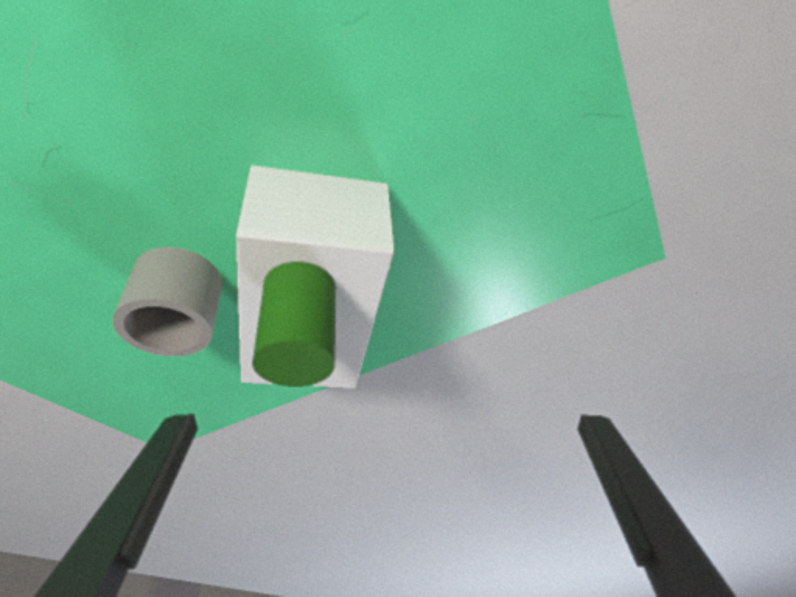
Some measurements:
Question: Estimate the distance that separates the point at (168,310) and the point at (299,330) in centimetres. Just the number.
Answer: 11

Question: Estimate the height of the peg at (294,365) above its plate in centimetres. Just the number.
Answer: 3

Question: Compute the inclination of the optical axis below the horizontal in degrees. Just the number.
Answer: 41

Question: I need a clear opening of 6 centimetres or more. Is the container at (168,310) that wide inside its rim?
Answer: nope

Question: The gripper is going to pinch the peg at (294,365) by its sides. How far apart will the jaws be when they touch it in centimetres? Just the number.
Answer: 3

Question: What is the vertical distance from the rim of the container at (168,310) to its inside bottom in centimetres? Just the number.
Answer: 3

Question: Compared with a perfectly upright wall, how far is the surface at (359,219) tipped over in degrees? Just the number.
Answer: 0

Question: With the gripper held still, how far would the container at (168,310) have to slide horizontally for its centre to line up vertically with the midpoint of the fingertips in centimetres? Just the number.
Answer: 11

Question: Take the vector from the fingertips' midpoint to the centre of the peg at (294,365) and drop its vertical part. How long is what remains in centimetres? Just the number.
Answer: 4

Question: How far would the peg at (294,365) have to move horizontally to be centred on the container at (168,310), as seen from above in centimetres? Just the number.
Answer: 7

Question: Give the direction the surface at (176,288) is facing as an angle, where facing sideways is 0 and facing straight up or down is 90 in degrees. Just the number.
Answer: 1

